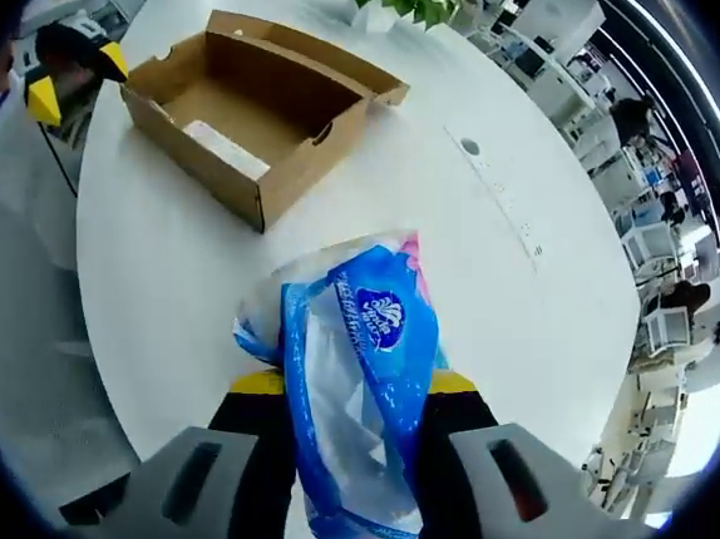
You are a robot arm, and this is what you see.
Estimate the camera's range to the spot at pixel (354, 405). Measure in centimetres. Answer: 6.7 cm
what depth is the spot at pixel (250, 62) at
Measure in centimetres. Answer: 24.1 cm
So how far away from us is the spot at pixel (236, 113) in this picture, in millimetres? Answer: 277 mm
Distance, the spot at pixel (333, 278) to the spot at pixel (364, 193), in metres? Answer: 0.231 m
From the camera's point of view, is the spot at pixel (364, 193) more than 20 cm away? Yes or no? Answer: yes
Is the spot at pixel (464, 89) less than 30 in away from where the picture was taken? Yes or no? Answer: yes
